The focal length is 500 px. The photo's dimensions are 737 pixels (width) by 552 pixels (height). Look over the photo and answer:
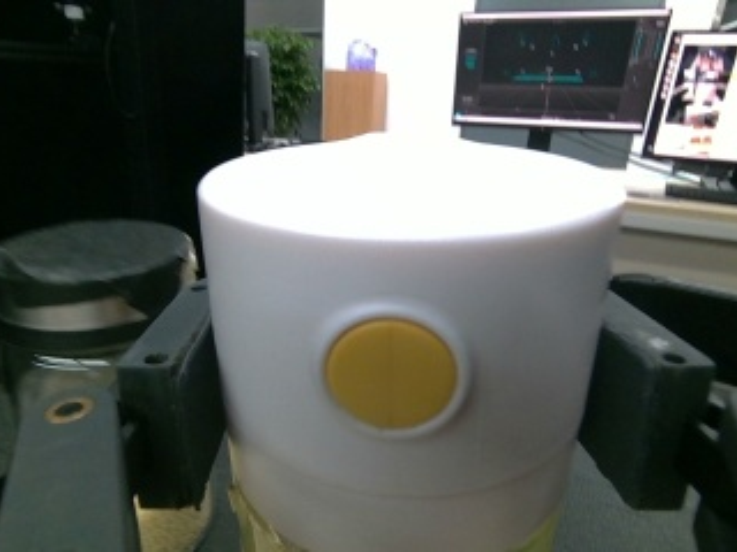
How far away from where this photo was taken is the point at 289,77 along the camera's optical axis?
4.215 meters

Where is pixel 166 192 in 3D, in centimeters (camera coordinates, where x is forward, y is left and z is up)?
(142.6, 58.7, 24.5)

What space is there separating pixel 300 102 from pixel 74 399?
449.3 cm

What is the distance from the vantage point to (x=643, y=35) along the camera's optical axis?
57.79 inches

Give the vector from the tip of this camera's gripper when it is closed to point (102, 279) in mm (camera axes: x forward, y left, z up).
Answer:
(10, 71, 5)

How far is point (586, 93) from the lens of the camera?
5.157ft

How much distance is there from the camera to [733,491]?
6.5cm

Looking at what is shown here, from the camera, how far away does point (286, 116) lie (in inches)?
165.57

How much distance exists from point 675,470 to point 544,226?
0.045m

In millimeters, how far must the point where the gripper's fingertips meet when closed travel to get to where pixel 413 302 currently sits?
57

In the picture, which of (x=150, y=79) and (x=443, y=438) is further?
(x=150, y=79)

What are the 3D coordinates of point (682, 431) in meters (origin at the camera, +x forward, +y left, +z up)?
(0.073, -0.045, -0.022)

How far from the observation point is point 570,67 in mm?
1557

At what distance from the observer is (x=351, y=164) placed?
7.7cm

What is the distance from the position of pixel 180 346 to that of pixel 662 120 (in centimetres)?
170.5

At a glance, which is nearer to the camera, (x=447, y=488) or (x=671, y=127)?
(x=447, y=488)

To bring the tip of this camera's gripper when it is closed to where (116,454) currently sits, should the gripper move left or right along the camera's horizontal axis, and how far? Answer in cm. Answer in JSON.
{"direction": "left", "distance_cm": 3.3}

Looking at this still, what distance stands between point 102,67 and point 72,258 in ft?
4.860

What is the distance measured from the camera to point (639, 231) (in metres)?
1.335

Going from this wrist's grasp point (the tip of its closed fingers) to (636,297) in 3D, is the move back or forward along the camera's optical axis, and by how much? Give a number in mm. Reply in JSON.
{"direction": "forward", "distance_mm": 635}

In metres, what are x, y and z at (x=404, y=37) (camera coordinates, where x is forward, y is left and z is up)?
(4.210, -0.297, 2.013)

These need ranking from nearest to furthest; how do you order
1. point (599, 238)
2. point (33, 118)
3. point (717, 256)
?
point (599, 238) < point (33, 118) < point (717, 256)

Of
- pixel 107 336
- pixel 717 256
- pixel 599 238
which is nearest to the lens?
pixel 599 238

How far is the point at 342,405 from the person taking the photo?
62mm

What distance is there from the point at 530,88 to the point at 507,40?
0.166 meters

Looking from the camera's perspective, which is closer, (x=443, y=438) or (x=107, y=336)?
(x=443, y=438)

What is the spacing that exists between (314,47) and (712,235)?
162.61 inches
